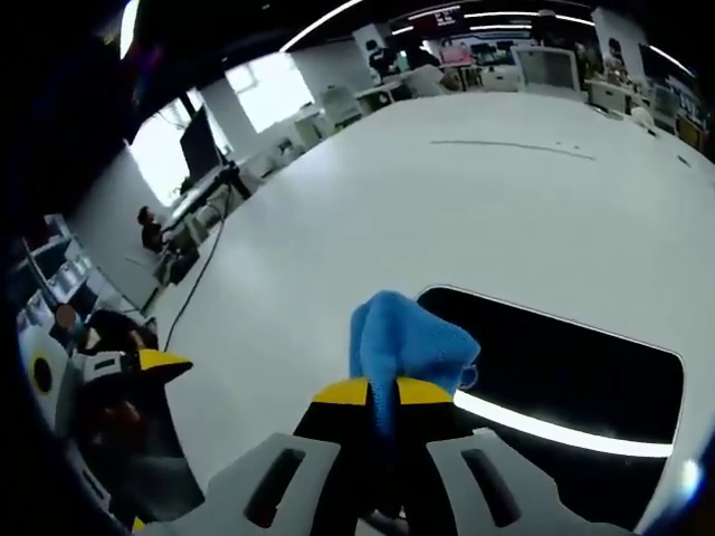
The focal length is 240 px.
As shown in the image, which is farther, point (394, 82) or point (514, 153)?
point (394, 82)

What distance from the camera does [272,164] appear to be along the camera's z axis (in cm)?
419.1

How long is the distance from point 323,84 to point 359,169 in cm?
567.0

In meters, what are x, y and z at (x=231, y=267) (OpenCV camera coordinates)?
(-0.225, -0.010, 0.330)

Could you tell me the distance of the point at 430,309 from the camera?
0.15 metres

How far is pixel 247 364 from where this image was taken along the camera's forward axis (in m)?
0.19

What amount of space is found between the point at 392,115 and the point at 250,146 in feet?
14.61

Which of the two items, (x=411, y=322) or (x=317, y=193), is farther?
(x=317, y=193)

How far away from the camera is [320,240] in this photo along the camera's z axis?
27.4cm

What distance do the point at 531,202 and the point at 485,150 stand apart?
0.505ft

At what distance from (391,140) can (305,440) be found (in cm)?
53.0

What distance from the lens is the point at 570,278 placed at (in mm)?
130

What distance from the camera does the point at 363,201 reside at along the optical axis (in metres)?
0.30

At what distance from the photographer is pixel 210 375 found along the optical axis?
19.2 cm

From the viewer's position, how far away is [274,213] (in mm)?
400

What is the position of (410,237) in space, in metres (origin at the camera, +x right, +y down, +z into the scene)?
(0.036, -0.034, 0.220)

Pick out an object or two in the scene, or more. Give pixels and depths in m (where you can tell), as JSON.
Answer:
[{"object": "blue cleaning cloth", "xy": [404, 335], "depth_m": 0.117}, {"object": "dark rectangular mirror", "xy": [580, 374]}]

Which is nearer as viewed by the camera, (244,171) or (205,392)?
(205,392)
